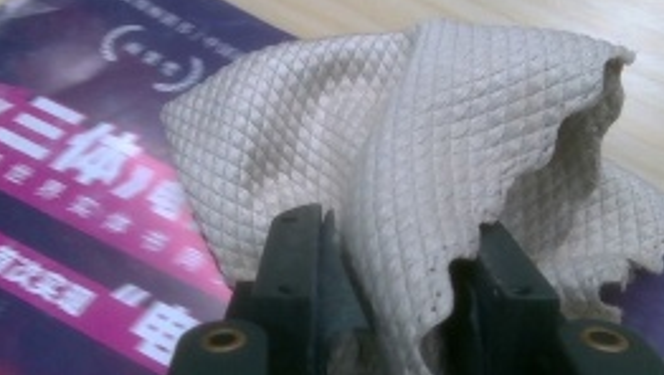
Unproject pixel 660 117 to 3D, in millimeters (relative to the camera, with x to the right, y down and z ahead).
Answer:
(88, -19, 149)

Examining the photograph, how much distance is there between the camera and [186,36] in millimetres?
157

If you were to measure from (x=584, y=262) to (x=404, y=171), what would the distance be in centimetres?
3.7

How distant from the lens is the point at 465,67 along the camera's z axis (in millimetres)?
93

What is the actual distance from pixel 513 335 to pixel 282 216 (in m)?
0.041

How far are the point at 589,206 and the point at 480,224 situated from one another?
0.096 ft

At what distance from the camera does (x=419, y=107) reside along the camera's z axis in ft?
0.293

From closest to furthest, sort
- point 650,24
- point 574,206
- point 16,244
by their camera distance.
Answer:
point 574,206, point 16,244, point 650,24

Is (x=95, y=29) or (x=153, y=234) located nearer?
(x=153, y=234)

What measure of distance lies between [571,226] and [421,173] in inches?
1.33

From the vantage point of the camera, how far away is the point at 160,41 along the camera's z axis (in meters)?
0.156

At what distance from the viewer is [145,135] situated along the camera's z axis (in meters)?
0.137

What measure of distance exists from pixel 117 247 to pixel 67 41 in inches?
2.75

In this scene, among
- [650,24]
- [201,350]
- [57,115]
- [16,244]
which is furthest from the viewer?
[650,24]

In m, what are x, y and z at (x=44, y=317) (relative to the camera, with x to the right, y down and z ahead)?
(-0.059, 0.027, 0.111)

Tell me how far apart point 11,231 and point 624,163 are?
148 mm

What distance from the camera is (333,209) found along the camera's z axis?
97 mm

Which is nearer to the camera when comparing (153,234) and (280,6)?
(153,234)

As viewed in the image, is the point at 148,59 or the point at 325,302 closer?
the point at 325,302

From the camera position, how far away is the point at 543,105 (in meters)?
0.088

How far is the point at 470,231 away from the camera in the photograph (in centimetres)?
8.0

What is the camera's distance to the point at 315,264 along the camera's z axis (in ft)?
0.249

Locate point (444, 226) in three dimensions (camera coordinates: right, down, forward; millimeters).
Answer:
(16, 6, 79)
